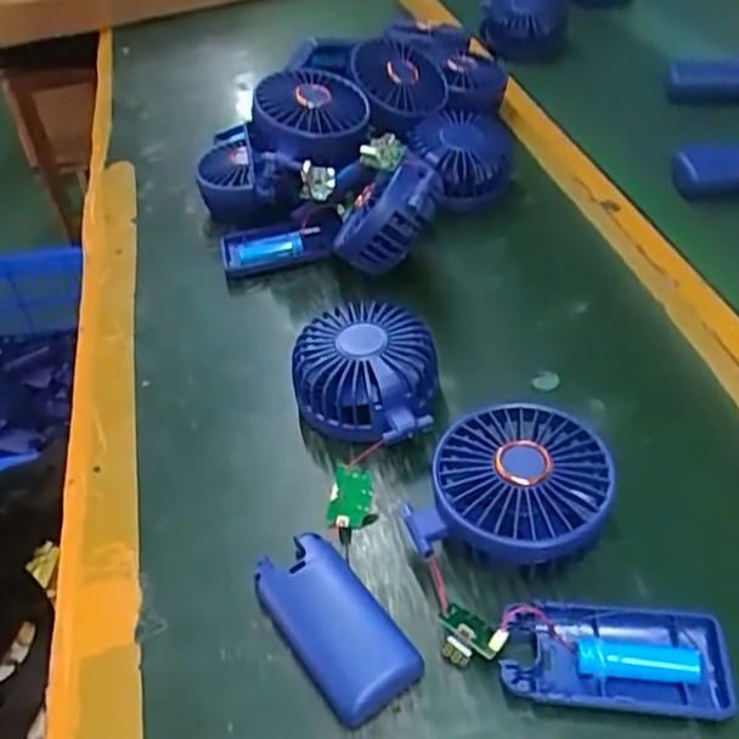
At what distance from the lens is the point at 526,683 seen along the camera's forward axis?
1.053ft

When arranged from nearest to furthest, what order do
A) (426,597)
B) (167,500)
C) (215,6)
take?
(426,597) < (167,500) < (215,6)

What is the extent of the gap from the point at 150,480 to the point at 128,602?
0.246 ft

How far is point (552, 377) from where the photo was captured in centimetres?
46.6

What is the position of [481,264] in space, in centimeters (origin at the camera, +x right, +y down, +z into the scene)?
(8.6, -8.0, 57.0)

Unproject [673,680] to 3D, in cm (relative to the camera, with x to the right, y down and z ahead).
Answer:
(13.0, 13.2, 31.8)

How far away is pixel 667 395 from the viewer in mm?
440

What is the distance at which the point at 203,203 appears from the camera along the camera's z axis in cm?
65.4

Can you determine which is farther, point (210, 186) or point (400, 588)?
point (210, 186)

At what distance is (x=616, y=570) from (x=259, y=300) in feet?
1.047

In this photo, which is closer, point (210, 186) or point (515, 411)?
point (515, 411)

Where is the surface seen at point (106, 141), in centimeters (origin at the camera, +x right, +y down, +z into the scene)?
(-27.8, -24.0, 78.8)

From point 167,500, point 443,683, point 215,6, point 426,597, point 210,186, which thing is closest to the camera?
point 443,683

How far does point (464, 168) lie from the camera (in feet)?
1.976

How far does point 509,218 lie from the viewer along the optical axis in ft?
1.967

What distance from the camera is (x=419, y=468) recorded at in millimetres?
431

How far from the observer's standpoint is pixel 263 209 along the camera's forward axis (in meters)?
0.594

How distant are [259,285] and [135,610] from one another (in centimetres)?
27.2

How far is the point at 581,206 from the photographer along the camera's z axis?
587mm

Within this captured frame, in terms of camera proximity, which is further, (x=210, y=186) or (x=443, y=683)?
(x=210, y=186)

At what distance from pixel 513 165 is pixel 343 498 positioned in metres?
0.354

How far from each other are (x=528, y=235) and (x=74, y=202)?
1975mm
